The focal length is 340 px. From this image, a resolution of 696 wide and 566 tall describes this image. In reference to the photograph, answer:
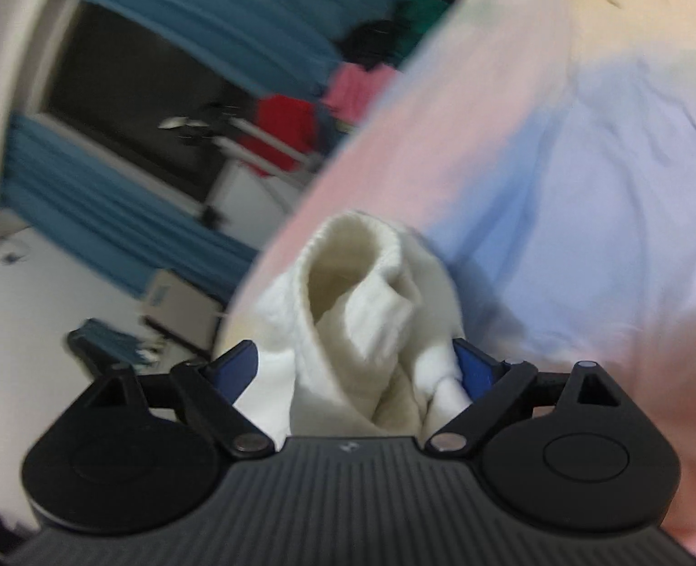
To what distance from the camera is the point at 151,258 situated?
75.66 inches

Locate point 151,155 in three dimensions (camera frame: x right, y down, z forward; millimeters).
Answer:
(-1206, -770, 1709)

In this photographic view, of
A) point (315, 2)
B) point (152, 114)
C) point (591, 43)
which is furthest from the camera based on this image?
point (152, 114)

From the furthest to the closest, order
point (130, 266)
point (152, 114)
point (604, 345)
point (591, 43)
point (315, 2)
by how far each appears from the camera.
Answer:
1. point (130, 266)
2. point (152, 114)
3. point (315, 2)
4. point (591, 43)
5. point (604, 345)

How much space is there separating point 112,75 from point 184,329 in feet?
5.119

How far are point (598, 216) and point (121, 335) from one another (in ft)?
7.350

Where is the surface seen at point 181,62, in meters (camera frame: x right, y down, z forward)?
(-0.920, -1.190, 1.384)

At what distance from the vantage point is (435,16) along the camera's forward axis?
86.4 centimetres

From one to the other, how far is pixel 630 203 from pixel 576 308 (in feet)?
0.219

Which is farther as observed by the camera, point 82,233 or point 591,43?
point 82,233

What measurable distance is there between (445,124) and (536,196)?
0.178 meters

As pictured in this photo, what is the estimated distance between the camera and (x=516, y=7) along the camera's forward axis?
295 millimetres

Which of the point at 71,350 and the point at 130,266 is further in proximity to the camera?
the point at 130,266

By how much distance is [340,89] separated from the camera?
4.130 feet

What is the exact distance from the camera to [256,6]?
46.51 inches

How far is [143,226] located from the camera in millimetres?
1756

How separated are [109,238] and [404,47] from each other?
6.619ft

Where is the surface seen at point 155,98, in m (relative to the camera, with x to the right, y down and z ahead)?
(-1.116, -1.046, 1.499)

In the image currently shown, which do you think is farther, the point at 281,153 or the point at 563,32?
the point at 281,153

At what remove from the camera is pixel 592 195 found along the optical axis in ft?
0.507

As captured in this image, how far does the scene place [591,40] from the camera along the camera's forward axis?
178 mm

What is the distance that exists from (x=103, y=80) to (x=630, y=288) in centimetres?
234.2

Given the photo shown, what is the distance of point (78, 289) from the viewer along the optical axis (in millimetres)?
1724
